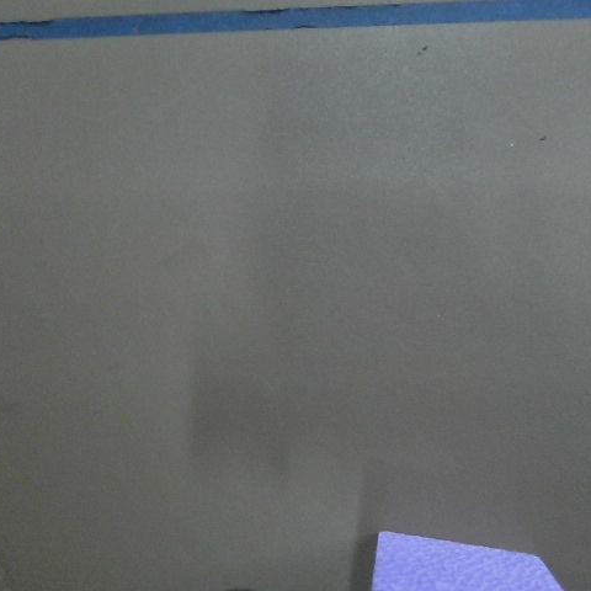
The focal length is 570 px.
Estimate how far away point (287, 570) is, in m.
0.219
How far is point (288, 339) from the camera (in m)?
0.233
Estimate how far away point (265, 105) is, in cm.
24.8
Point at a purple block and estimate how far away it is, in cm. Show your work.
Location: (414, 563)
Endpoints: (376, 561), (542, 561)
Apparent size = 542 - 376 = 166 px
Actual size ≈ 6.3 cm
Distance from the camera = focal length × actual size / apparent size = 570 × 6.3 / 166 = 21.6 cm
